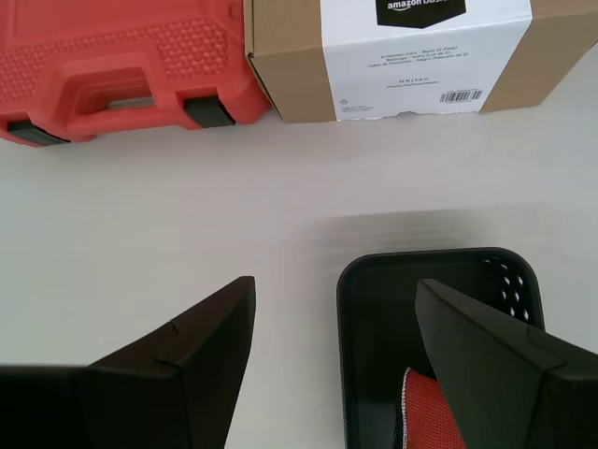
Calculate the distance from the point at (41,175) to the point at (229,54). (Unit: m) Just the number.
0.247
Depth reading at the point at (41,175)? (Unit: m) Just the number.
0.373
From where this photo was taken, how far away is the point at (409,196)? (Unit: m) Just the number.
0.313
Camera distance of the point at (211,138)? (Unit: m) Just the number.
0.347
